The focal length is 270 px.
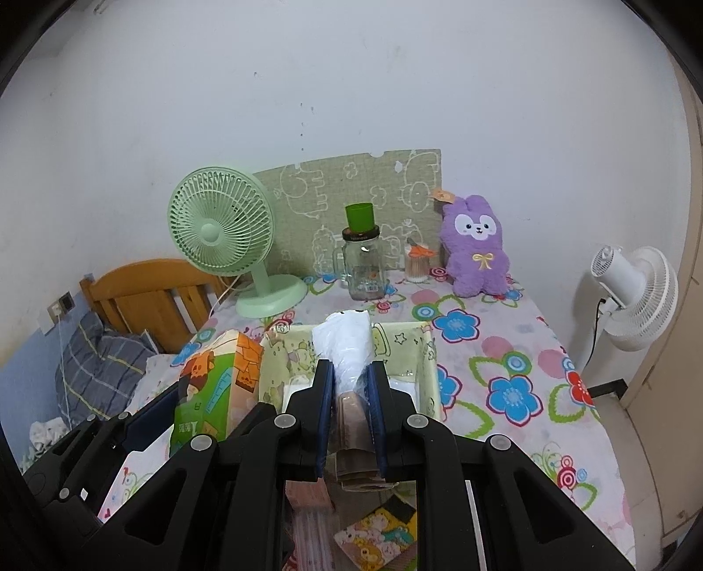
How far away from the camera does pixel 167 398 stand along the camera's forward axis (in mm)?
118

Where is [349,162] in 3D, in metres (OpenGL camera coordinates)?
(0.000, 0.307, -0.546)

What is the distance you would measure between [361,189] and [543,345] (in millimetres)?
487

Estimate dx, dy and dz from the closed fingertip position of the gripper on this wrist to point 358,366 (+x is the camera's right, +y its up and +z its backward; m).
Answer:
(0.003, 0.006, 0.007)

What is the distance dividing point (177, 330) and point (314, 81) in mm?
906

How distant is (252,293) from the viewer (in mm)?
611

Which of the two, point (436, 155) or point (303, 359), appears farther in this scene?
point (436, 155)

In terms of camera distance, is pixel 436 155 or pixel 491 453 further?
pixel 436 155

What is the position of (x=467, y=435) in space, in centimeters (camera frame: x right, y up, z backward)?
(13.6, -15.5, -26.3)

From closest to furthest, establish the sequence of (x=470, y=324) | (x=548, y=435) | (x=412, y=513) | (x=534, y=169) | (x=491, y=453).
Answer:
1. (x=491, y=453)
2. (x=412, y=513)
3. (x=548, y=435)
4. (x=470, y=324)
5. (x=534, y=169)

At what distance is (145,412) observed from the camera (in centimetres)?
10.2

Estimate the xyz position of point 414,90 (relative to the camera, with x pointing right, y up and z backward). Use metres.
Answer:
(0.140, 0.449, -0.437)

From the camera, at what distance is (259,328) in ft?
1.704

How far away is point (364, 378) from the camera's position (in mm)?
118

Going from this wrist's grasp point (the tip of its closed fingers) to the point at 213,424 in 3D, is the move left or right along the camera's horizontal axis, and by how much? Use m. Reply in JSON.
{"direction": "left", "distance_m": 0.064}

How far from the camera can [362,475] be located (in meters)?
0.092

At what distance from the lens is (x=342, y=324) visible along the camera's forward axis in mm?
143

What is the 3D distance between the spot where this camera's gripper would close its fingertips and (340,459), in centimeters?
4.4

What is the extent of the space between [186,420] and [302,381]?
0.792 ft

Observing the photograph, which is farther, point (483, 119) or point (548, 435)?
point (483, 119)

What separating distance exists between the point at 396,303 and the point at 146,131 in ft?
2.812

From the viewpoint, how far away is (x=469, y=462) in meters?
0.063

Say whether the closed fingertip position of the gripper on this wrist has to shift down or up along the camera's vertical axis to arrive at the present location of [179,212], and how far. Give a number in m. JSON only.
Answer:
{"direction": "up", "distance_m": 0.197}

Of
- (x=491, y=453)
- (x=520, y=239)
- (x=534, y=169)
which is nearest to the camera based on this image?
(x=491, y=453)

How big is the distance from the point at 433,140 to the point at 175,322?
97.8cm

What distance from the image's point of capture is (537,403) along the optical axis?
10.60 inches

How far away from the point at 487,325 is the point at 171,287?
890mm
